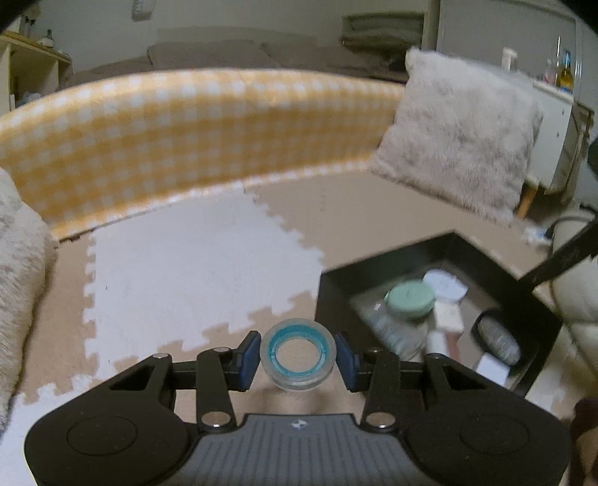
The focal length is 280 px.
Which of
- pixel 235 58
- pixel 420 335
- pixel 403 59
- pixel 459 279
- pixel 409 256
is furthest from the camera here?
pixel 403 59

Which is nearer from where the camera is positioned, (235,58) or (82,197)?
(82,197)

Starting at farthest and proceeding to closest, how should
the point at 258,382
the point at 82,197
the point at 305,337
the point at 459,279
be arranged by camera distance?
the point at 82,197
the point at 459,279
the point at 258,382
the point at 305,337

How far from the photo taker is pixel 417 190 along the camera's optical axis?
0.568 meters

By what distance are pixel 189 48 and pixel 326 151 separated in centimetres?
135.0

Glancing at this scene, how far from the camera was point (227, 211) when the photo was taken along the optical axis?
1.403 feet

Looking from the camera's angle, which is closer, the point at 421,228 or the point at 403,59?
the point at 421,228

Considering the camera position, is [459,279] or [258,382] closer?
[258,382]

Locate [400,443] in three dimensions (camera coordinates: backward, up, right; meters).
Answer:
(-0.051, -0.039, 0.023)

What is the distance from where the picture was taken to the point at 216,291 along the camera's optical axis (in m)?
0.291

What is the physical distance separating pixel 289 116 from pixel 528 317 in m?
0.464

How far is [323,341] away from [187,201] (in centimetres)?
40.6

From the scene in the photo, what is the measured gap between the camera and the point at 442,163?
50.0cm

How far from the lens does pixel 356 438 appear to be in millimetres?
54

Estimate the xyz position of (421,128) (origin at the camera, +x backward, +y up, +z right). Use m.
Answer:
(-0.509, 0.316, 0.270)

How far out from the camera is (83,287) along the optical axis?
272 millimetres

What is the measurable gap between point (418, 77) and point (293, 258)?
21.38 inches

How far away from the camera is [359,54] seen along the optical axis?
5.505 ft

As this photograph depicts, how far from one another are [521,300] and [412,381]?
0.766ft

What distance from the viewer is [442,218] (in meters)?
0.475

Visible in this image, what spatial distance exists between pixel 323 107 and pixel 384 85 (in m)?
0.202

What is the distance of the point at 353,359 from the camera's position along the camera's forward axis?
0.109 m

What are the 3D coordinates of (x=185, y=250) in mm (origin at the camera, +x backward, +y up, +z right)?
(-342, 28, -145)
